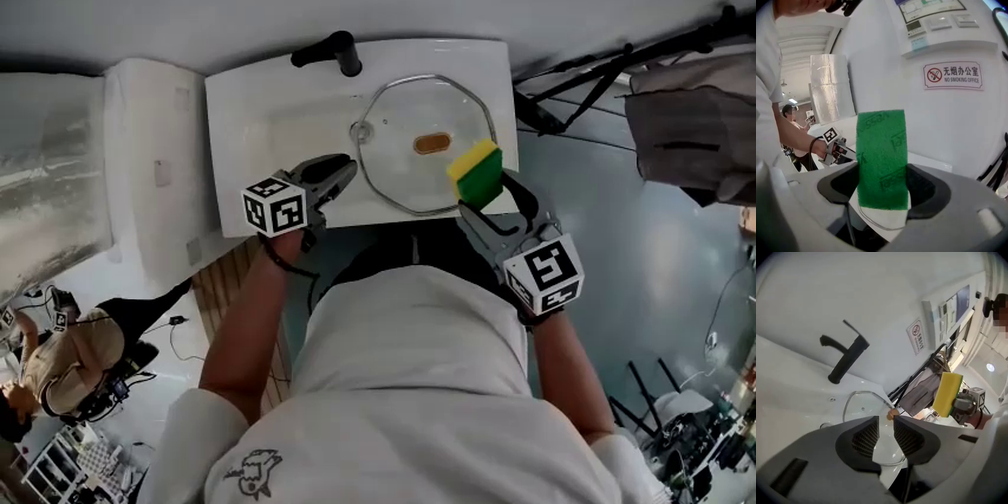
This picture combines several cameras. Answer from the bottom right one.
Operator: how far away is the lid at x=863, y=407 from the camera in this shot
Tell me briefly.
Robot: From the lens, the lid at x=863, y=407 is about 0.332 m away.
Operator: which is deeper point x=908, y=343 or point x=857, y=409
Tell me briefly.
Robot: Comparing point x=857, y=409 and point x=908, y=343, the more distant object is point x=908, y=343.
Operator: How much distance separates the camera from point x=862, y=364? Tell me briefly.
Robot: The camera is separated from point x=862, y=364 by 0.364 m.
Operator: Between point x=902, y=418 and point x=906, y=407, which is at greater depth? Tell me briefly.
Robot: Seen from the camera, of point x=902, y=418 and point x=906, y=407 the further one is point x=906, y=407.
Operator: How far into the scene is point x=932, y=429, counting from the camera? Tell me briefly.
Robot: Point x=932, y=429 lies at roughly 0.052 m from the camera.
